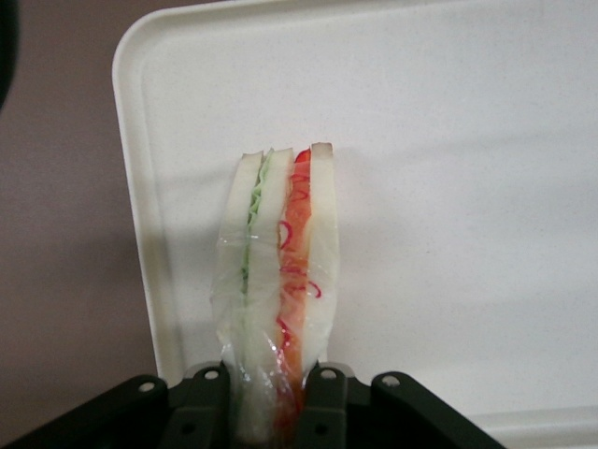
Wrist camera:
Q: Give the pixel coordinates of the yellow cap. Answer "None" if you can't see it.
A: None
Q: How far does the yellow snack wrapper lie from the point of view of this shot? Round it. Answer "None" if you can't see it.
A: None
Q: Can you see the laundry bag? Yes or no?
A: no
Q: please estimate depth for the spot at x=113, y=369
Round it.
A: The depth is 22 centimetres.
Q: Where in the image do you see the sandwich, and how far from the camera (in centimetres)? Answer "None" if you can't see it.
A: x=277, y=281, 14 centimetres
